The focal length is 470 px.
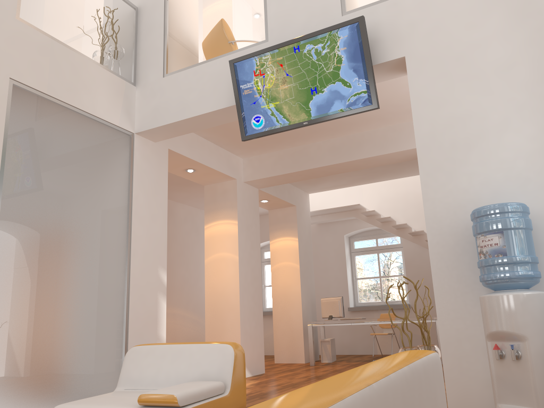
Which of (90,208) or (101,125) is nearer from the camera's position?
(90,208)

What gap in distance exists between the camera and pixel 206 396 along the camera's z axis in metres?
2.78

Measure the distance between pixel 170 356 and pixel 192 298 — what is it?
23.3 ft

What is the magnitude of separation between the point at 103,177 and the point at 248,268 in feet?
10.0

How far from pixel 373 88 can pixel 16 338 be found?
3.68 m

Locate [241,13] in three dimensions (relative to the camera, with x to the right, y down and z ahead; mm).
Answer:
(-334, -2081, 5147)

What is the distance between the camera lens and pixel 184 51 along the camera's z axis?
5445 mm

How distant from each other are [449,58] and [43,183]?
3769mm

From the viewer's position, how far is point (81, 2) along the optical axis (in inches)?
201

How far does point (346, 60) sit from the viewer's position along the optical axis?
165 inches

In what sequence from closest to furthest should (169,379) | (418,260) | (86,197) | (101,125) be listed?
(169,379), (86,197), (101,125), (418,260)

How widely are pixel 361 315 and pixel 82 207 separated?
7182mm

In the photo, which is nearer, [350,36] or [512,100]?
[512,100]

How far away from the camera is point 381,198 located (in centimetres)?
1058

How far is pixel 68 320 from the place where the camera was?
4.38 m

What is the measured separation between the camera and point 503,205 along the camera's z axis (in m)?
3.13

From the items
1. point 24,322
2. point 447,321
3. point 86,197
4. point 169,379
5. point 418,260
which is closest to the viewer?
point 169,379

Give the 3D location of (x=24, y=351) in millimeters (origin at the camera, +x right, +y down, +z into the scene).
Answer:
(-2084, 1244, 3961)

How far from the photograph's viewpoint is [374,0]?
441 cm

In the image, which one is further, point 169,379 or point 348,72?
point 348,72

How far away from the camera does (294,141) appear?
7.09 meters

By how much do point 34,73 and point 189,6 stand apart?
6.60 feet

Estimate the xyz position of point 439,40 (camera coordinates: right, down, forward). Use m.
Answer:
(1.43, -1.39, 4.01)
